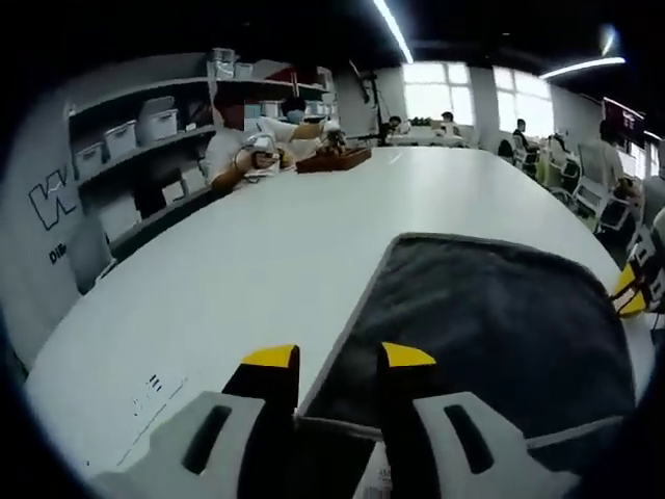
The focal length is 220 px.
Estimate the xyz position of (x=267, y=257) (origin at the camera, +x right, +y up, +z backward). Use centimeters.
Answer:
(-10.4, -1.2, -32.6)

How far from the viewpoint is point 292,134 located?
1.248 m

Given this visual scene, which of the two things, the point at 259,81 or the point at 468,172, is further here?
the point at 259,81

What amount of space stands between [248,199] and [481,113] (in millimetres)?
5730

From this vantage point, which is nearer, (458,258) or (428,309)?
(428,309)

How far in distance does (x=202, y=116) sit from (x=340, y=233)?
9.154ft

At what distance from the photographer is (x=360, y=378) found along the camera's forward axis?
141mm

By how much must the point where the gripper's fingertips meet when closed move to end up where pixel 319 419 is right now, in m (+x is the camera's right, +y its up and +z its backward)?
(-0.008, -0.060, 0.012)

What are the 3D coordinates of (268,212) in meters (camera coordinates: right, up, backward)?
(-0.163, 0.089, -0.513)

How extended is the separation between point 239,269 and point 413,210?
31.8 cm

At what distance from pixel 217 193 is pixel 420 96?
5.339m

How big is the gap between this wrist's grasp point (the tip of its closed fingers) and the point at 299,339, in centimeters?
7.5

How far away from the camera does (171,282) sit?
304 millimetres

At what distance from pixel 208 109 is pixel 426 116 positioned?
15.380ft

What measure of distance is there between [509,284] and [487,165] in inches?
31.02

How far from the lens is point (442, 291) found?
200 mm

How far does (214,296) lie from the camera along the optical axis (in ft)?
0.843

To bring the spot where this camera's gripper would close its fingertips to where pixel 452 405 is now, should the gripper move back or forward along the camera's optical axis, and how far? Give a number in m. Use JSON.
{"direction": "back", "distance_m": 0.074}

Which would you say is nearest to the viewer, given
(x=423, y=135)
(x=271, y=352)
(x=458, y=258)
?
(x=271, y=352)

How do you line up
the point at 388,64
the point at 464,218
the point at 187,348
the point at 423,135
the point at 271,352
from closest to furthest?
the point at 271,352
the point at 187,348
the point at 464,218
the point at 423,135
the point at 388,64

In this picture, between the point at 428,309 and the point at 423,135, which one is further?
the point at 423,135

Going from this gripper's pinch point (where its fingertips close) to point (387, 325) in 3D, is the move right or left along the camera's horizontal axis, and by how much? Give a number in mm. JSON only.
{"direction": "right", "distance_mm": 47}

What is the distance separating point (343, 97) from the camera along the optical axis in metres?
4.503

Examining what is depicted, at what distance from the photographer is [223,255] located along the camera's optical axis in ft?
1.176

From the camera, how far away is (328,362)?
15.9 centimetres

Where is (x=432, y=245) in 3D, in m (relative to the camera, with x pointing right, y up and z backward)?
(0.126, 0.005, -0.267)

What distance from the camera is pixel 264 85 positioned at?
7.178ft
